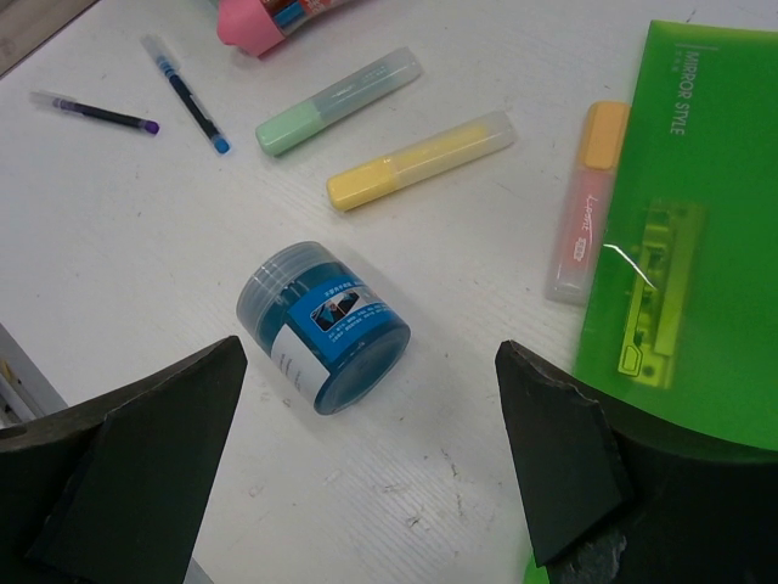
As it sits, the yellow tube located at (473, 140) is 1.7 cm tall.
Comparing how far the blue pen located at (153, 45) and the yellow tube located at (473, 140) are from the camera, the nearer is the yellow tube.
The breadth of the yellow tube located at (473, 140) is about 2.2 cm.
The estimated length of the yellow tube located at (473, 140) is 11.8 cm.
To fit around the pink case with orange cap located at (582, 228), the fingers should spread 2.2 cm.
